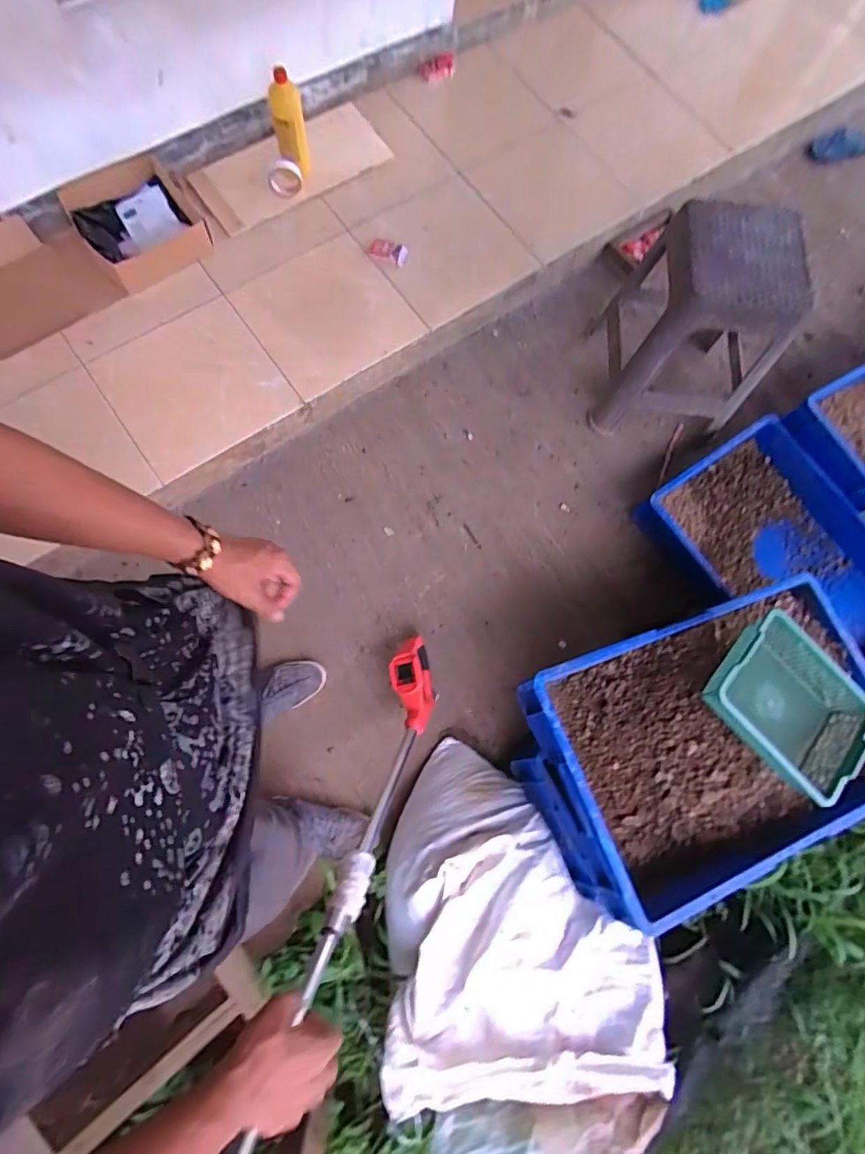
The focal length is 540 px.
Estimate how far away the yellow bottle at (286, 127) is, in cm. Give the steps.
Edge pixels: (285, 68), (302, 175)
True size ≈ 28.3 cm
Size in pixels = √((302 - 285)² + (175 - 68)²) = 108 px
Distance from the camera = focal length × true size / size in pixels = 540 × 28.3 / 108 = 141.5 cm
